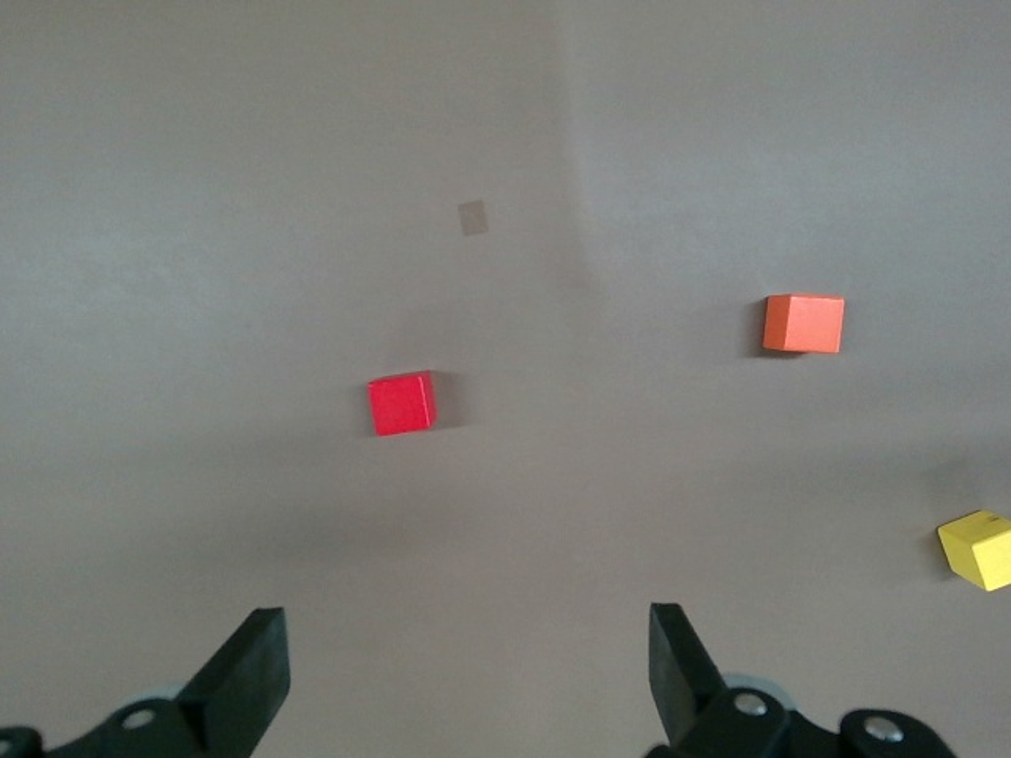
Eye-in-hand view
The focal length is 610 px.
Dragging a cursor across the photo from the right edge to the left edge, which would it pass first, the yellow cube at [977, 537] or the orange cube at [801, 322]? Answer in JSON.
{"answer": "the yellow cube"}
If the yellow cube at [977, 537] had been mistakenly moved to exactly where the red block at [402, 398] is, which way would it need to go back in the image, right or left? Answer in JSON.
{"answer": "right"}
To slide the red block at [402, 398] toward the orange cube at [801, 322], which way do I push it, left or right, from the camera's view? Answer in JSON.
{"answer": "right"}
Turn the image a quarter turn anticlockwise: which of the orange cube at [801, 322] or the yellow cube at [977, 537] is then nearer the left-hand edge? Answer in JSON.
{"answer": "the orange cube"}
